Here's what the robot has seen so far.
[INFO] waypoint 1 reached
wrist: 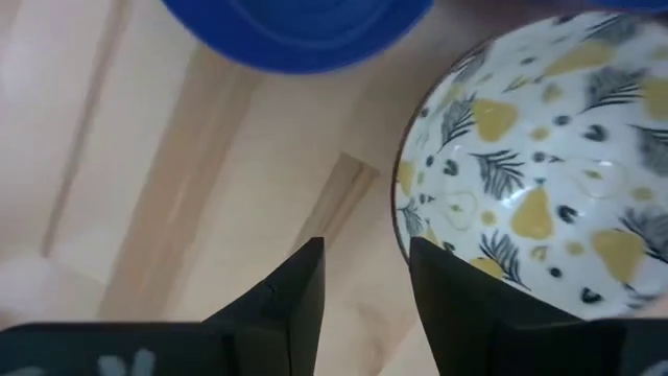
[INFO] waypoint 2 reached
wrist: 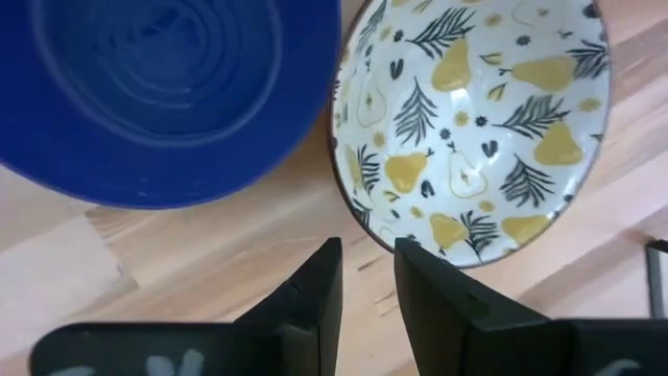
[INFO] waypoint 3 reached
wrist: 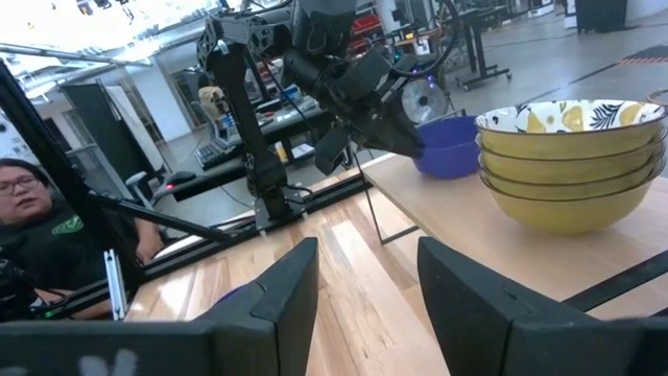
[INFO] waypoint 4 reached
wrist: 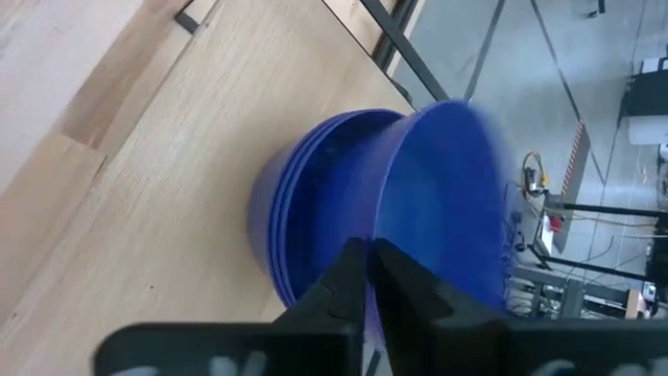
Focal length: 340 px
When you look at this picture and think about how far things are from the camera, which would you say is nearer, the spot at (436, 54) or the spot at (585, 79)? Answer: The spot at (436, 54)
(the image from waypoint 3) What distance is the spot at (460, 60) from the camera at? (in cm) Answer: 438.6 centimetres
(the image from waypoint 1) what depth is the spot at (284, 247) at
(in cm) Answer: 18.5 centimetres
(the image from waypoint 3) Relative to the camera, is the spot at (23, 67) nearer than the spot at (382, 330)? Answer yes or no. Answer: No
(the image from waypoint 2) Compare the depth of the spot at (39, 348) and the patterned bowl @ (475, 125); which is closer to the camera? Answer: The spot at (39, 348)
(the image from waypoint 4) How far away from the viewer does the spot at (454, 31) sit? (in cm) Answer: 197.6 centimetres
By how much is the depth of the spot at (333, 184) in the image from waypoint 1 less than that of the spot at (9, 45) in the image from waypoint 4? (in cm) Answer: 4.9 centimetres
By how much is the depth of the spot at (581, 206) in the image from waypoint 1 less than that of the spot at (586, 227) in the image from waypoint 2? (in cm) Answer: 7.1 centimetres
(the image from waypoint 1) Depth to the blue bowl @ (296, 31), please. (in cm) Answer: 15.6 centimetres
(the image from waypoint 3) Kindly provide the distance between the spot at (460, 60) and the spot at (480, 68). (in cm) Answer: 28.6 centimetres
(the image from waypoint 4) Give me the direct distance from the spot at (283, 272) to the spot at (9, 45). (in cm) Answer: 25.1 centimetres
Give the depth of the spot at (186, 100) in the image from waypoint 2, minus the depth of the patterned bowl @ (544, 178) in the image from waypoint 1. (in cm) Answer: -2.1 centimetres
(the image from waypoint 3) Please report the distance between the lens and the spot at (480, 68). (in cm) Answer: 425.8 centimetres
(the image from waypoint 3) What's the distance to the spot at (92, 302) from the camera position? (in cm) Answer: 75.6 centimetres
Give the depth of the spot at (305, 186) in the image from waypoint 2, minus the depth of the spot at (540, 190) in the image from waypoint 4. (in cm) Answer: -280.3 centimetres
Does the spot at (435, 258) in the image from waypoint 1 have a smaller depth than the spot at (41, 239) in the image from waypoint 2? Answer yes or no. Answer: Yes
